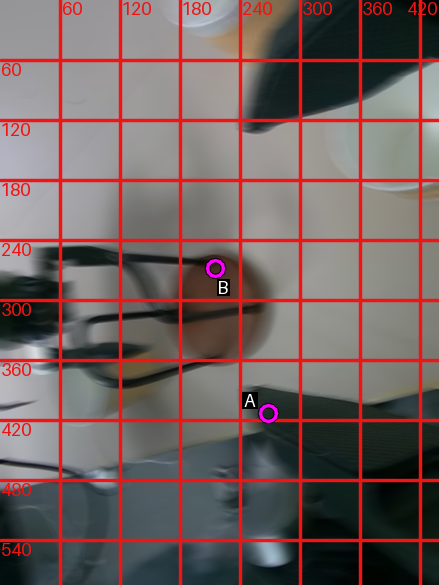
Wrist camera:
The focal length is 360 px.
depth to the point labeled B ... 0.340 meters
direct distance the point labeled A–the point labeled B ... 0.262 meters
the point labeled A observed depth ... 0.083 meters
